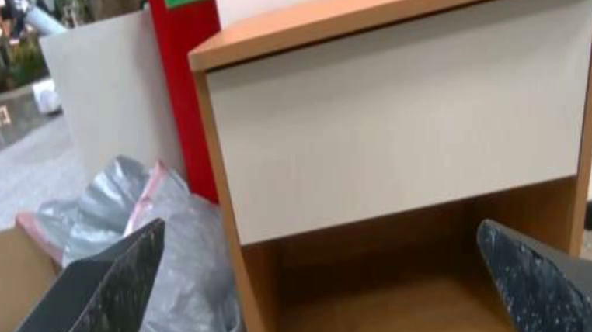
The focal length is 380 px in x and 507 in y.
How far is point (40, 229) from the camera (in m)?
0.774
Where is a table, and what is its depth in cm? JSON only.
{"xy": [317, 254], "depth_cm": 77.5}
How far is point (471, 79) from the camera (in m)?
0.359
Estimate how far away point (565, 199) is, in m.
0.421
